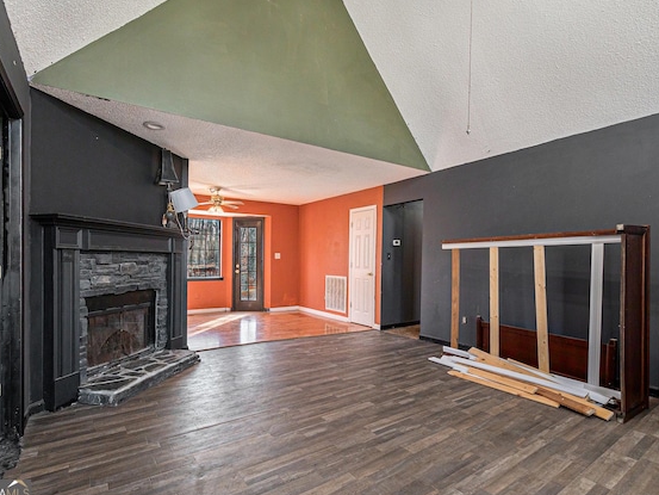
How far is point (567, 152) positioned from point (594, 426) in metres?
2.80

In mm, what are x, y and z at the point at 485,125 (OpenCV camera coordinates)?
(1917, -1489, 4324)

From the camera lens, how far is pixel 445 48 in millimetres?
3871

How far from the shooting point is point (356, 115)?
4556 mm

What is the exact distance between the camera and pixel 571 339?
143 inches

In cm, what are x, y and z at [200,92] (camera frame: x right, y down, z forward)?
(-122, -147, 341)

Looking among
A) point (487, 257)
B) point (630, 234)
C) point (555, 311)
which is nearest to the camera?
point (630, 234)

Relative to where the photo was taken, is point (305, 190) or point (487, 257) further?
point (305, 190)

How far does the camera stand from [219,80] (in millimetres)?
3509

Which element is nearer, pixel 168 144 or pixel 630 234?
pixel 630 234

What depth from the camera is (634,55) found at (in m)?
2.98

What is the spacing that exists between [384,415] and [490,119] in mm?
3527

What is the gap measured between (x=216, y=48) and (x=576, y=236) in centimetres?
381

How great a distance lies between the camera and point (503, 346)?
4.36m

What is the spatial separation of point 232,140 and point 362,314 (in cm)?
405

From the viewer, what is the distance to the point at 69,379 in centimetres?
298

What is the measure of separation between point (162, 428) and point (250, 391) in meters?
0.86

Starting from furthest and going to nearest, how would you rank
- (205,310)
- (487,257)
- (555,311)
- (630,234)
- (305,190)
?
(205,310) → (305,190) → (487,257) → (555,311) → (630,234)

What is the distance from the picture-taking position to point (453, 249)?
454cm

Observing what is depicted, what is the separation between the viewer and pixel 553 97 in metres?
3.62

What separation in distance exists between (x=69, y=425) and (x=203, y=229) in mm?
6209

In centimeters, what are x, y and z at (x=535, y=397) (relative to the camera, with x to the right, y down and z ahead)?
(184, 134, 312)

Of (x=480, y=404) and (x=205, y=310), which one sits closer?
(x=480, y=404)
